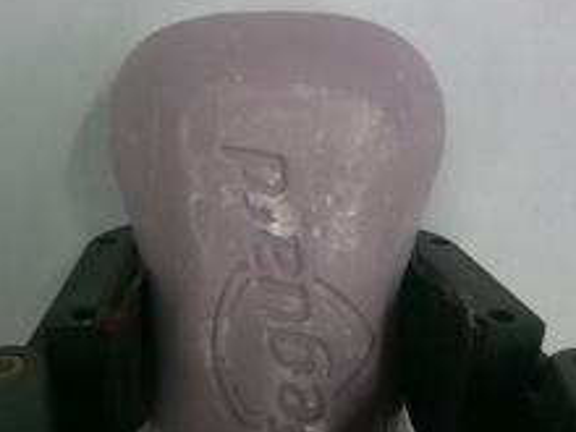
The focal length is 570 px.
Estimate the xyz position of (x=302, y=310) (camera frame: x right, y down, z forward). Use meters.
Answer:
(0.002, 0.012, 0.071)

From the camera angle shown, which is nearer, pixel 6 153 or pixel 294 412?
pixel 294 412

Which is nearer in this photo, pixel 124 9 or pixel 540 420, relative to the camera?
pixel 540 420

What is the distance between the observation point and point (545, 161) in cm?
11.5

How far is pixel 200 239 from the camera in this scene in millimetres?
72

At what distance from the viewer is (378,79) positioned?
75 mm

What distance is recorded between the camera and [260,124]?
72 mm

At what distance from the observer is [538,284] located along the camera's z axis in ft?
0.380

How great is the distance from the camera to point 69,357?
6.6 centimetres

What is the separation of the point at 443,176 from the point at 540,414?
0.053 metres

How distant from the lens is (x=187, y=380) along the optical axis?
0.234 ft

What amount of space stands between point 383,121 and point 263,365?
34mm

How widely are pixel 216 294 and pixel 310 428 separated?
20 millimetres

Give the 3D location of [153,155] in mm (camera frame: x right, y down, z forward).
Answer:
(-18, -8, 75)

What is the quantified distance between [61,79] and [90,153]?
14 millimetres

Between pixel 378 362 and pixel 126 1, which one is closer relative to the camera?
pixel 378 362

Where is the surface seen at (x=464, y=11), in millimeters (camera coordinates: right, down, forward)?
(32, -37, 111)

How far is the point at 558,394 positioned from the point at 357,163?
0.115 ft

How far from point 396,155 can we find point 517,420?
3.7 cm

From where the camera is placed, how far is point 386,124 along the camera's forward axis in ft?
0.241

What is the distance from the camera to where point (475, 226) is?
11.4cm
